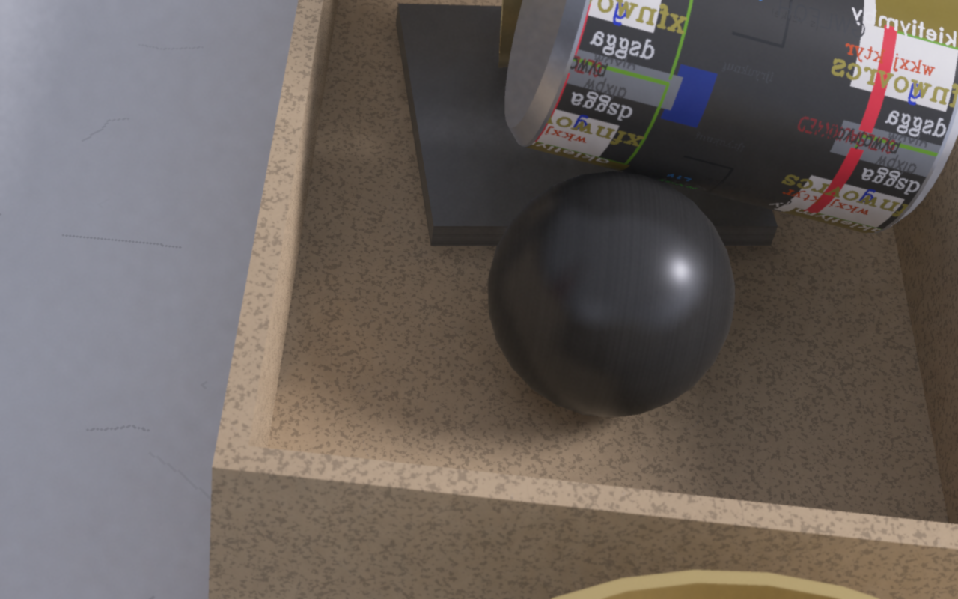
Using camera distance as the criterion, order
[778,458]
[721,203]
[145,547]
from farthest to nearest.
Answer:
[721,203], [778,458], [145,547]

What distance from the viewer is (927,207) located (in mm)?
516

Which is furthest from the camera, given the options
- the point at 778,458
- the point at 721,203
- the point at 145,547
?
the point at 721,203

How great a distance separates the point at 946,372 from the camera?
0.483 metres

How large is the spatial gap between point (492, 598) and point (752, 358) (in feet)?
0.472

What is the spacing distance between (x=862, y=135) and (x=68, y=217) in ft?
0.760

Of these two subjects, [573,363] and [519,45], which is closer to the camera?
[573,363]

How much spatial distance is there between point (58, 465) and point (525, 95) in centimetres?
15.6

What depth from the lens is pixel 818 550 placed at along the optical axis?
0.372 m

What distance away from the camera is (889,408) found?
0.493m

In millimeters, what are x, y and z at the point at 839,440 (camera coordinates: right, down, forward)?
(102, 40, 482)

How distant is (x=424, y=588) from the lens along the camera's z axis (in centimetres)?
38.8

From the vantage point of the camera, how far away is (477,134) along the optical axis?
540mm

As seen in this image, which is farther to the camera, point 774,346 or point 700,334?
point 774,346

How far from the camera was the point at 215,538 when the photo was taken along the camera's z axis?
377 mm

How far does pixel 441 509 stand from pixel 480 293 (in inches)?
5.74

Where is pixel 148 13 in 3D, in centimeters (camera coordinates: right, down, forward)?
(-11.2, -9.7, 57.8)

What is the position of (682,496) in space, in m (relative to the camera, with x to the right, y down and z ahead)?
(0.044, 0.043, 0.370)

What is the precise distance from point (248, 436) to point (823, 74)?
0.176 m

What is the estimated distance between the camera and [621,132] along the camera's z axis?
1.446ft

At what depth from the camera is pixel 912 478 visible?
0.476m

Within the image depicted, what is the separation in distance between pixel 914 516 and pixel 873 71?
12.3 centimetres

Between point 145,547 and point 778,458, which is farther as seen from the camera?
point 778,458
